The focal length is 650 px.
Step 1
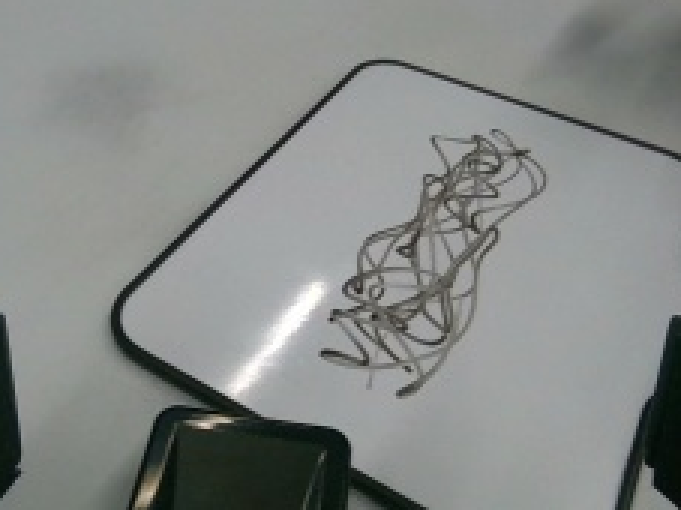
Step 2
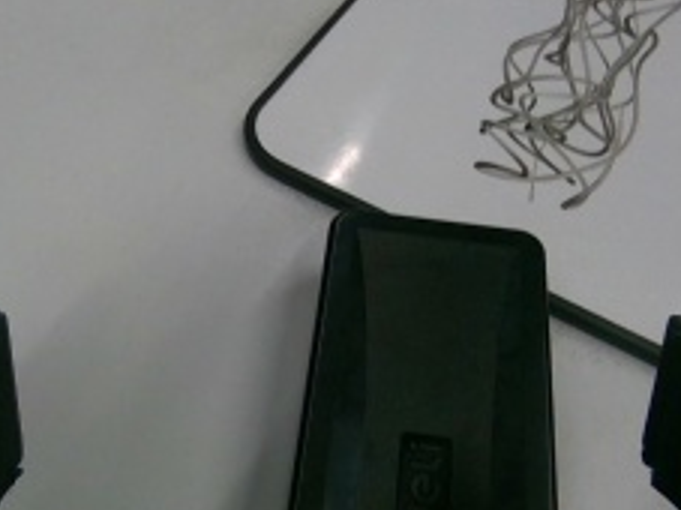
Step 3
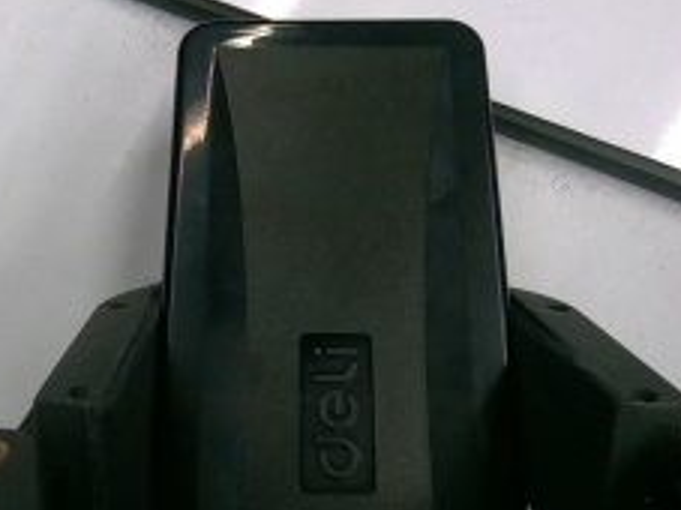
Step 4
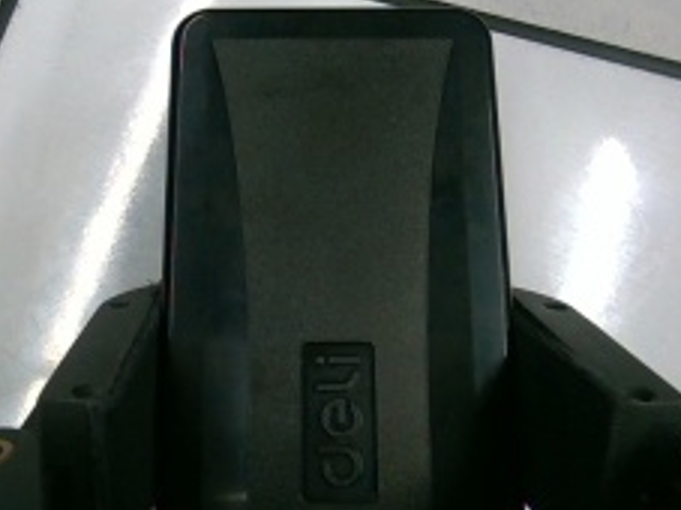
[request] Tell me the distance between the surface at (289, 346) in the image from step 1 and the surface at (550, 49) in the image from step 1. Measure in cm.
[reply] 24.3 centimeters
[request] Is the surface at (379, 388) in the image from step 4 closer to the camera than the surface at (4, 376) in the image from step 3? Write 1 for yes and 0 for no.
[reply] 1
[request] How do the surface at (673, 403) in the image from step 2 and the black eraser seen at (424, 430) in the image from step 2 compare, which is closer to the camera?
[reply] The surface at (673, 403) in the image from step 2
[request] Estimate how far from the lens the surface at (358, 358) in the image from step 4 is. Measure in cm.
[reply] 8.0 centimeters
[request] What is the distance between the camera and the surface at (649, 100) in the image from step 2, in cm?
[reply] 21.8 centimeters
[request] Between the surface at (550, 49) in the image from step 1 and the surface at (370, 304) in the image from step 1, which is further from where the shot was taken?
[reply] The surface at (550, 49) in the image from step 1
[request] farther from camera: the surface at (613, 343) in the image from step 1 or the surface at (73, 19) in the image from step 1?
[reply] The surface at (73, 19) in the image from step 1
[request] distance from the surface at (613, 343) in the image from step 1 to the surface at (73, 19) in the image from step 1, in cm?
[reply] 30.8 centimeters
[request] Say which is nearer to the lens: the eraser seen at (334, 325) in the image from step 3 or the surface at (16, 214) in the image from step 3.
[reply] The eraser seen at (334, 325) in the image from step 3
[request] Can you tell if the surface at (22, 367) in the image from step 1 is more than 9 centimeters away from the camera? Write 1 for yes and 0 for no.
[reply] 1
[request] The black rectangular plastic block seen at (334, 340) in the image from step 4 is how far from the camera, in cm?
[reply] 8.0 centimeters
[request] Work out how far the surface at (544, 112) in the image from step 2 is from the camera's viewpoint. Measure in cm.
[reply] 21.3 centimeters
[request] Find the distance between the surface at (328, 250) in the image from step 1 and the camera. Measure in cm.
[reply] 23.7 centimeters
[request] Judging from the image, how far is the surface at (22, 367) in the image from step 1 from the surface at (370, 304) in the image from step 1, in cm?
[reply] 11.4 centimeters
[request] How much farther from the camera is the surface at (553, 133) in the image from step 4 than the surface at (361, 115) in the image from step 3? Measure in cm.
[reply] 4.3 centimeters
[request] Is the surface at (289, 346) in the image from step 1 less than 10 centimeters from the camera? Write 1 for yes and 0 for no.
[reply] 0
